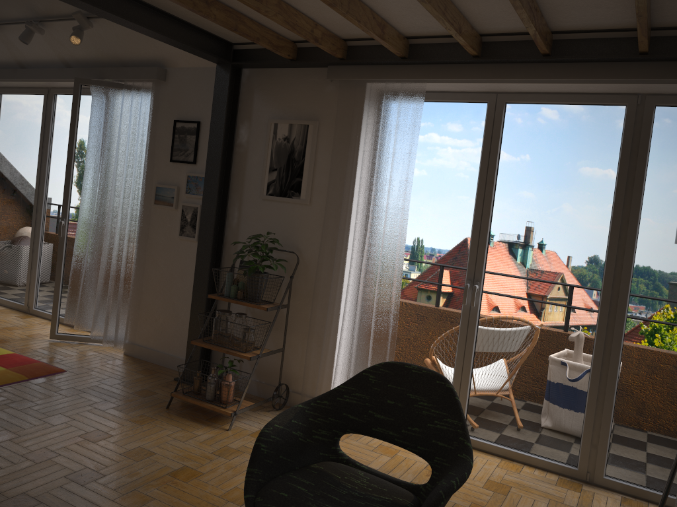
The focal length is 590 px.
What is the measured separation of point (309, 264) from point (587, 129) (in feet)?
6.40

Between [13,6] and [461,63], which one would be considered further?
[13,6]

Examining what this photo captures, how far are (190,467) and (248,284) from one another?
1232mm

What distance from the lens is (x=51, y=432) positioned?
3243mm

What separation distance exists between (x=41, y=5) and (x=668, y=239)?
191 inches

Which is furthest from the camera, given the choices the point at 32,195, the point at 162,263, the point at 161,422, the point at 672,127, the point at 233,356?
the point at 32,195

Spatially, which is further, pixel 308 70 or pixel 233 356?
pixel 233 356

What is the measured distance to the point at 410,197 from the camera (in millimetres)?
3672

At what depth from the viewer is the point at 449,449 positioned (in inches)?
81.7

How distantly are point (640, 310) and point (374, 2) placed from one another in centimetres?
224

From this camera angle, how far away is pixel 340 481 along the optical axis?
209cm

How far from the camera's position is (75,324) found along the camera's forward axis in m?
4.88

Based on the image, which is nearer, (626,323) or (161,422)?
(626,323)

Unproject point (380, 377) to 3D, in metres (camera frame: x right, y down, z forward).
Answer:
(0.17, 0.61, 2.38)

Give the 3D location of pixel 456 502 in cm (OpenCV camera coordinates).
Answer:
(60, 140, 298)

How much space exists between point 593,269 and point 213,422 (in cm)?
247

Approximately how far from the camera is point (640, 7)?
239cm

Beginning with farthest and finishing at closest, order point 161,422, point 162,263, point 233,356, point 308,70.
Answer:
point 162,263
point 233,356
point 308,70
point 161,422

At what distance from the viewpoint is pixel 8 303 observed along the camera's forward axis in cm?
599

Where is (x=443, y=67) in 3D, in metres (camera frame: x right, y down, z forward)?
(0.63, -0.97, 3.52)

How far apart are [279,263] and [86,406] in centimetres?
149

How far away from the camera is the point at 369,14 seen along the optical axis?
3101 mm

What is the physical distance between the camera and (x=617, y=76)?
3072mm
